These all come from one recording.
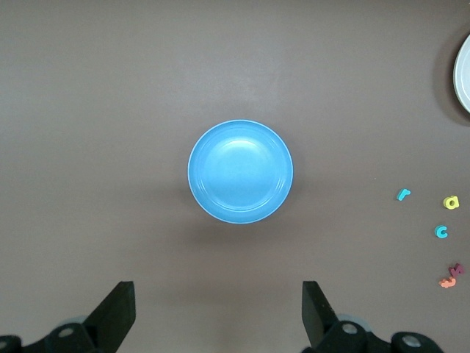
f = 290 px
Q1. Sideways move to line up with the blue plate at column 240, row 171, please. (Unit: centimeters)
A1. right 1.6 centimetres

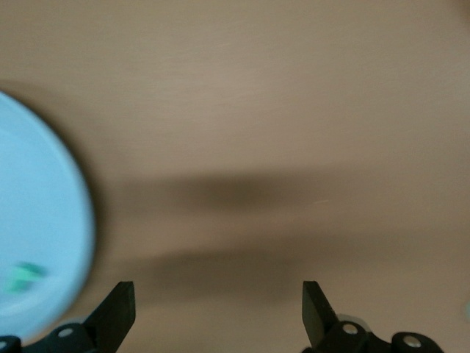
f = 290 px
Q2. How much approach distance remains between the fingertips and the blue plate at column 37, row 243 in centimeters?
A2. 5.0 centimetres

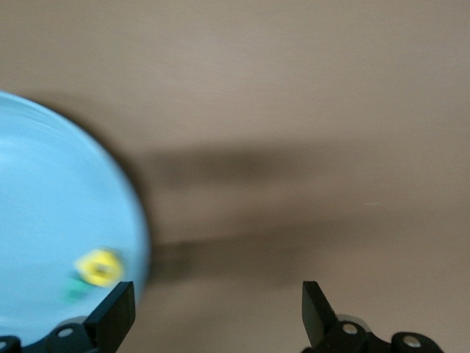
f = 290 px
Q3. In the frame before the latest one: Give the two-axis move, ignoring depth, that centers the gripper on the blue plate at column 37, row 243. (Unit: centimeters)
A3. left 14.2 centimetres / up 0.9 centimetres

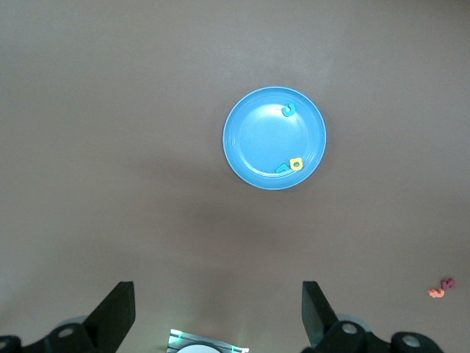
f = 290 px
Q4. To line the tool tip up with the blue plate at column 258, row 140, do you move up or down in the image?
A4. up

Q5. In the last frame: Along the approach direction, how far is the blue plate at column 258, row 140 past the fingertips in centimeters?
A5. 41.3 centimetres

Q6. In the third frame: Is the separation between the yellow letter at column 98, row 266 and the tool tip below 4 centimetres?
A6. nope

